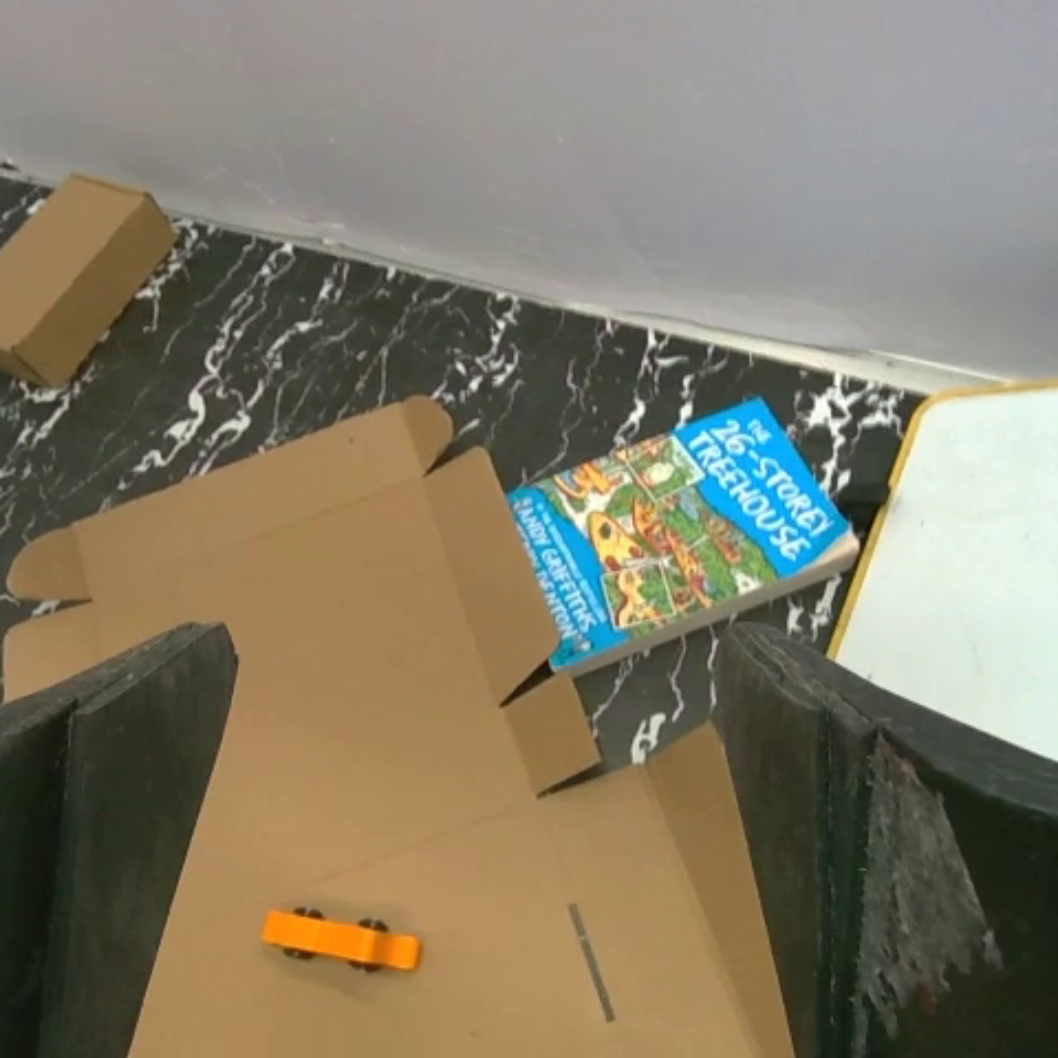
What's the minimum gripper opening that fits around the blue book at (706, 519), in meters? 0.184 m.
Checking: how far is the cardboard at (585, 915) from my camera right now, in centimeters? 47.3 cm.
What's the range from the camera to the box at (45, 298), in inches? 27.3 in.
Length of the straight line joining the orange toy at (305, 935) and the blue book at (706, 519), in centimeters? 33.2 cm.
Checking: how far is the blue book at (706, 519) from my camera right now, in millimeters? 544 mm.
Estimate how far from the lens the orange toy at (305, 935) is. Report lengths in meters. 0.454 m.
